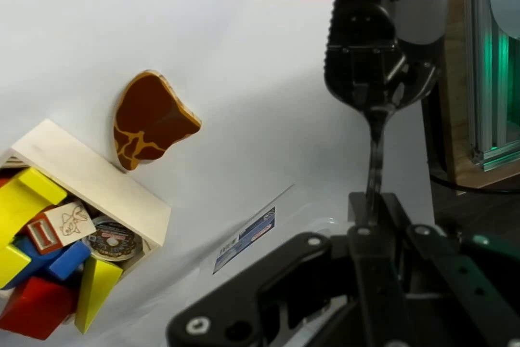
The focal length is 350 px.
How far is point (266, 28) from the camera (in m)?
0.299
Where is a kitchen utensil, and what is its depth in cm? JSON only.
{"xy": [361, 63], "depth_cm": 14.9}
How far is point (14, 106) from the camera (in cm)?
29.1
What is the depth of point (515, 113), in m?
0.523
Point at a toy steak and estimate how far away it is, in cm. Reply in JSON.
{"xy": [149, 115], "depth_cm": 30.5}
